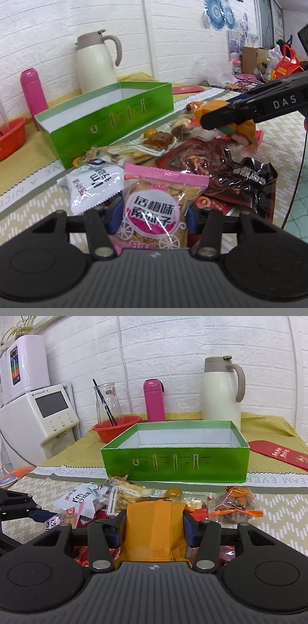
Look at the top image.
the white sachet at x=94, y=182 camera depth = 179 millimetres
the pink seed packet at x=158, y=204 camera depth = 130 millimetres
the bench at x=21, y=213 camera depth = 192 millimetres
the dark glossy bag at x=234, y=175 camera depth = 187 millimetres
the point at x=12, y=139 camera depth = 350 millimetres
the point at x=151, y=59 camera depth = 762 millimetres
